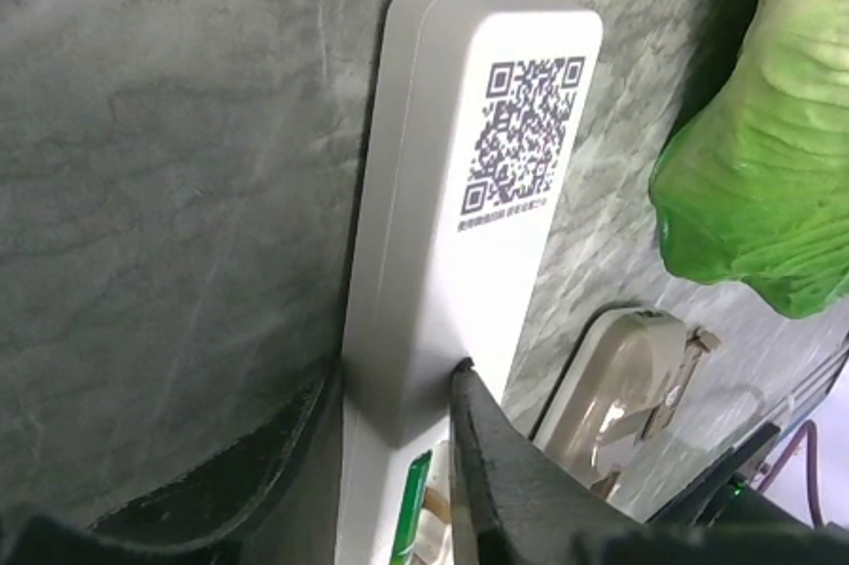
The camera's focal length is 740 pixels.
Query: Are my finger tips less than 2 in off from the green battery?
[A] No [B] Yes
Result: [B] Yes
